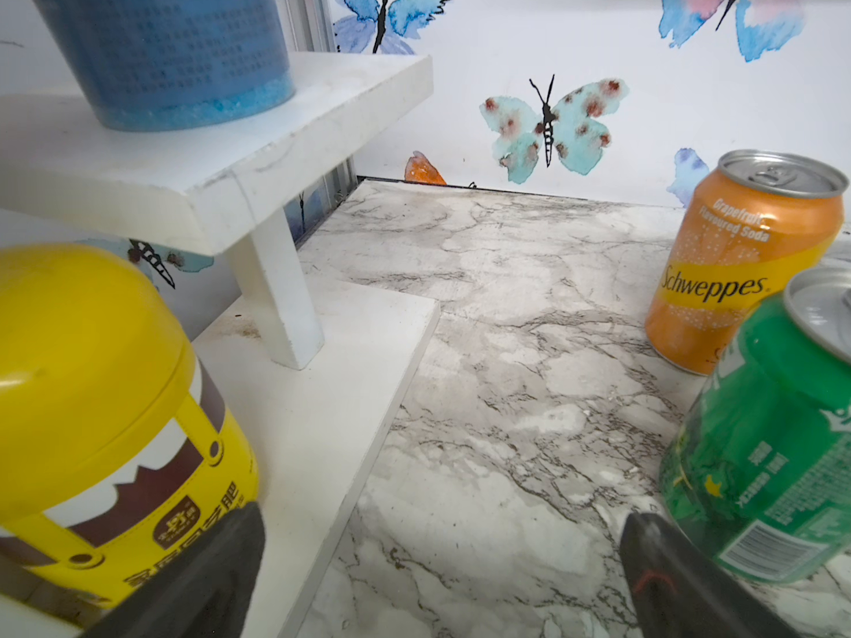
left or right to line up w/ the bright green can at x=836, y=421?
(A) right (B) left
(A) right
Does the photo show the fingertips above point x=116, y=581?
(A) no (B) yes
(B) yes
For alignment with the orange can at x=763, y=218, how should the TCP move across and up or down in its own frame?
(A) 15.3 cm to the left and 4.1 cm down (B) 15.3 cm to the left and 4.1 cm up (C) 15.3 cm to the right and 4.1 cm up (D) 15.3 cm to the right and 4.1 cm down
(C) 15.3 cm to the right and 4.1 cm up
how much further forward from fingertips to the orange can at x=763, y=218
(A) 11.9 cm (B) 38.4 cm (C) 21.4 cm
(A) 11.9 cm
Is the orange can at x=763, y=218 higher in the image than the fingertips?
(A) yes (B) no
(A) yes
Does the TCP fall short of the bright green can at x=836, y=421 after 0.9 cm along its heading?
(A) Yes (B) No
(A) Yes
